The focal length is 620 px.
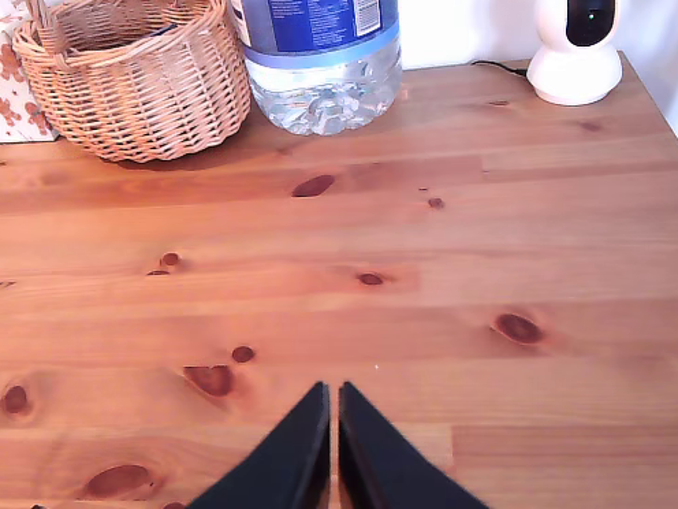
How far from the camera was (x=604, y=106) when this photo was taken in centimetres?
60.9

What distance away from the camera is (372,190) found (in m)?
0.545

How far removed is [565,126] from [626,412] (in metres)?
0.327

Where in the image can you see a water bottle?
[310, 28]

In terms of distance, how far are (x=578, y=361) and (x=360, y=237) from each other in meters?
0.192

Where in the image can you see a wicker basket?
(131, 70)

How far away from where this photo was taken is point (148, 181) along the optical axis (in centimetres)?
60.4

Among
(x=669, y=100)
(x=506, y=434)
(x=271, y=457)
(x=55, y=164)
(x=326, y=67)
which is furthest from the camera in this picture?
(x=669, y=100)

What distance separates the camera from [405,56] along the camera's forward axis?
28.17 inches

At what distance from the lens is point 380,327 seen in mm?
413

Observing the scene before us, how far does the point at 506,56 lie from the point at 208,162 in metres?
0.353

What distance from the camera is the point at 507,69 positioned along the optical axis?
69.5 cm

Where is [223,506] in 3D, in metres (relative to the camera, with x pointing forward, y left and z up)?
(0.081, 0.015, -0.033)

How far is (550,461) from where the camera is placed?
324 millimetres

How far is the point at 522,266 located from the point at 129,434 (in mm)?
286

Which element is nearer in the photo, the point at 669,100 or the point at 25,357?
the point at 25,357

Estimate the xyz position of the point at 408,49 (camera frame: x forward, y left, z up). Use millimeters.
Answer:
(710, -78, 231)

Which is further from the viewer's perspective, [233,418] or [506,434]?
[233,418]

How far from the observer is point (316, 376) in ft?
1.267
